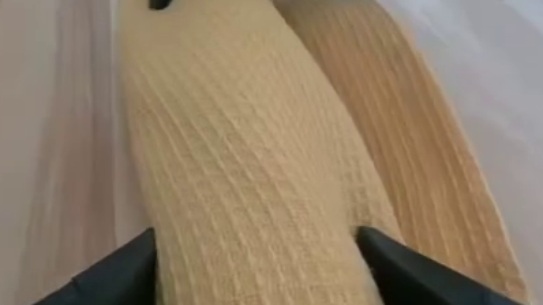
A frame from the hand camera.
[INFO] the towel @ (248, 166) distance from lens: 9.4 centimeters
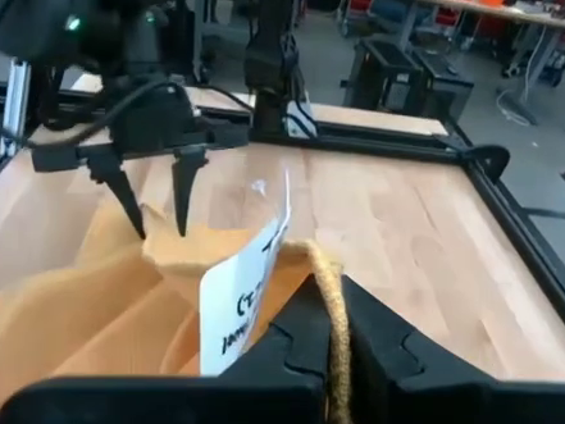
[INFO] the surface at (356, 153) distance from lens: 72.0 centimeters
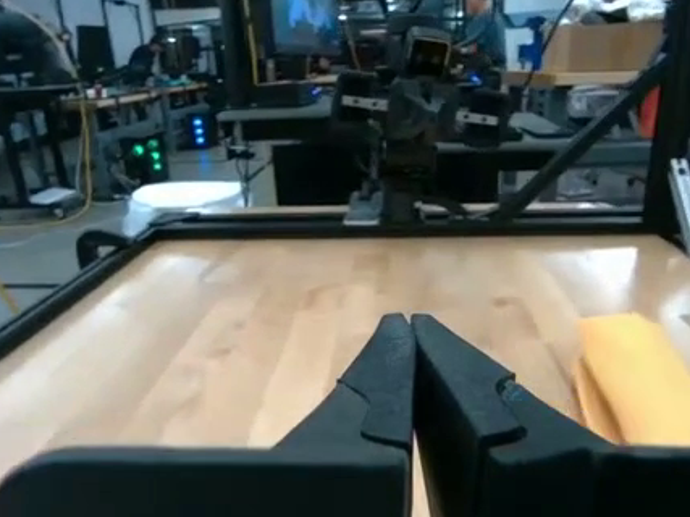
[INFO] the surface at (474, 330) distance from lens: 52.4 centimeters
